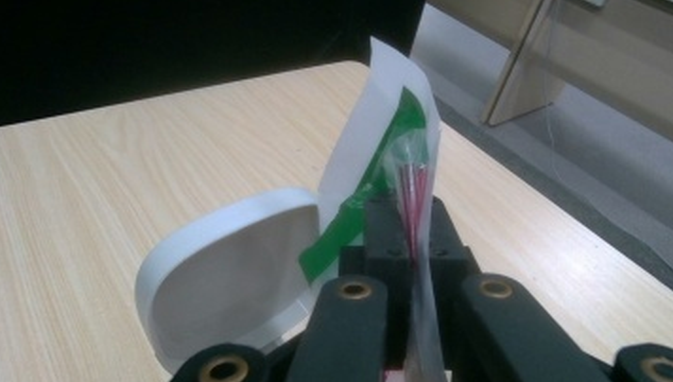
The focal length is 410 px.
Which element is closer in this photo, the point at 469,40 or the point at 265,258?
the point at 265,258

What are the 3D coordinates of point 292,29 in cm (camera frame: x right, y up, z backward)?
(-9.1, 33.6, -86.2)

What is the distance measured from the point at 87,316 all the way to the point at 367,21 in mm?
896

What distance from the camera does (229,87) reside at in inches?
20.59

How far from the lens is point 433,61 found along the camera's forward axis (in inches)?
84.27

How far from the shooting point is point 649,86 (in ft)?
4.150

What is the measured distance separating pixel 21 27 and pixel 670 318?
829 mm

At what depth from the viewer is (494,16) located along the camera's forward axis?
154.0 centimetres

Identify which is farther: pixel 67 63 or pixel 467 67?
pixel 467 67

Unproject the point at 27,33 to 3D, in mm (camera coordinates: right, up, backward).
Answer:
(-418, 214, -580)

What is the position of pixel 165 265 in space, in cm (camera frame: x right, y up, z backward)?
(-4.9, -2.1, -12.0)

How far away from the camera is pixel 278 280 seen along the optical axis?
0.560 feet

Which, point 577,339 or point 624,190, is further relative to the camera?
point 624,190

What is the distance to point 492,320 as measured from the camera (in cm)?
6.2

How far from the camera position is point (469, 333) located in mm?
66

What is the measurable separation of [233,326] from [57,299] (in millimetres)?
197

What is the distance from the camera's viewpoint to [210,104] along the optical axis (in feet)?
1.609

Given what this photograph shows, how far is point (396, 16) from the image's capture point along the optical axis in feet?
3.455

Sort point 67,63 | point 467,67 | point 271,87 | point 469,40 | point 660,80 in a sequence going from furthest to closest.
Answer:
point 469,40 → point 467,67 → point 660,80 → point 67,63 → point 271,87

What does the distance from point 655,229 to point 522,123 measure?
67.7 centimetres

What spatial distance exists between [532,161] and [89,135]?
5.233 feet

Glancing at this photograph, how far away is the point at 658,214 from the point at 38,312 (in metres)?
1.884

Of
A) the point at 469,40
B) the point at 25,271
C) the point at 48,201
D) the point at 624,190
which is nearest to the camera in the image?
the point at 25,271
